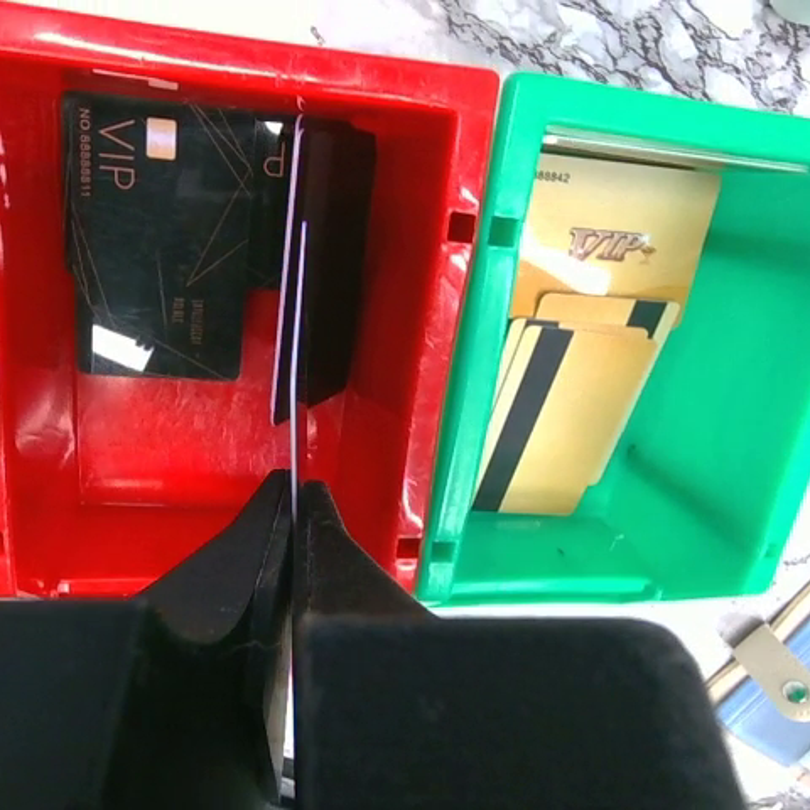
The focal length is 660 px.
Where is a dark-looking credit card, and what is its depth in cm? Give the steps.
Location: (161, 172)
Endpoints: (69, 232), (251, 241)
Size in the image = √((251 - 69)² + (241 - 232)²) = 182 px
Real size ≈ 5.5 cm
Distance from the camera = focal length × real size / size in the image = 660 × 5.5 / 182 = 19.9 cm
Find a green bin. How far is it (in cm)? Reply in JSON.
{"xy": [685, 518], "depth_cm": 24.0}
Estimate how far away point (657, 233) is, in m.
0.23
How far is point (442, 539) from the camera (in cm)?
18.7
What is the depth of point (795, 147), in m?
0.16
